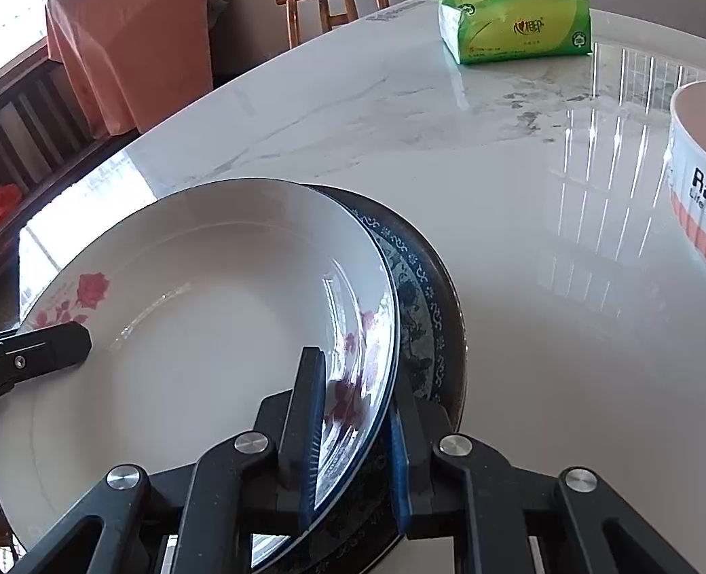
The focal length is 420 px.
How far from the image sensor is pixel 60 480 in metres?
0.13

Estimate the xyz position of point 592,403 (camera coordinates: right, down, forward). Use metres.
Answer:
(0.085, 0.043, 0.127)

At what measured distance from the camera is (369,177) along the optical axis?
24.5cm

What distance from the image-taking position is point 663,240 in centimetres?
16.0

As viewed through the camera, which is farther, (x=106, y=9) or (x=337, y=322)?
(x=106, y=9)

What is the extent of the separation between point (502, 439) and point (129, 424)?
144 mm

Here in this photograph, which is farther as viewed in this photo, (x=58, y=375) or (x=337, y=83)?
(x=337, y=83)

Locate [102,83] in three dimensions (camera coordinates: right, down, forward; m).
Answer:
(-1.221, -0.963, 1.585)

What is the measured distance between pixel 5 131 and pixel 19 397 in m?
2.66

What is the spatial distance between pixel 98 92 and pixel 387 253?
2.14 meters

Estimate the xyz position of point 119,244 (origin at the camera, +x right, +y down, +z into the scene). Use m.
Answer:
(-0.113, -0.019, 0.179)

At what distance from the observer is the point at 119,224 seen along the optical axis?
0.18 m

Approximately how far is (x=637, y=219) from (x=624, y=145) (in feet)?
0.23

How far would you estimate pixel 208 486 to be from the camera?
6.5 centimetres

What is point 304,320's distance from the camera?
15.5 cm

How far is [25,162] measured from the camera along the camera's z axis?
1.88 m

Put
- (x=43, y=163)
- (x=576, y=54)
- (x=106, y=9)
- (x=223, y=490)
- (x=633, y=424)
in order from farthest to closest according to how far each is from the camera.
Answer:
1. (x=43, y=163)
2. (x=106, y=9)
3. (x=576, y=54)
4. (x=633, y=424)
5. (x=223, y=490)

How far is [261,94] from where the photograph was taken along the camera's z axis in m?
0.39

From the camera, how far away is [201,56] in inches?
68.58

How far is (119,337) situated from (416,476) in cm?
15.7

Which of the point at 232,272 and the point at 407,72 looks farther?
the point at 407,72

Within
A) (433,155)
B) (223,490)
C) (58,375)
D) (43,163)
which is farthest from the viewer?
(43,163)

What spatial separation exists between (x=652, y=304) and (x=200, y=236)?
20.2cm
